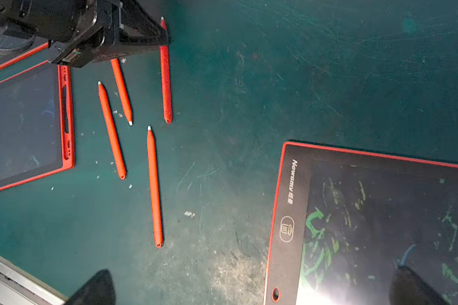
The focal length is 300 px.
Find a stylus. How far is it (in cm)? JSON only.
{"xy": [103, 93], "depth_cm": 35.8}
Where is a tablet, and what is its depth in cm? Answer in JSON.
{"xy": [12, 123], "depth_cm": 40.4}
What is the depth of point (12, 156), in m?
0.394
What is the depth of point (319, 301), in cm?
24.9
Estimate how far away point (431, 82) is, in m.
0.247
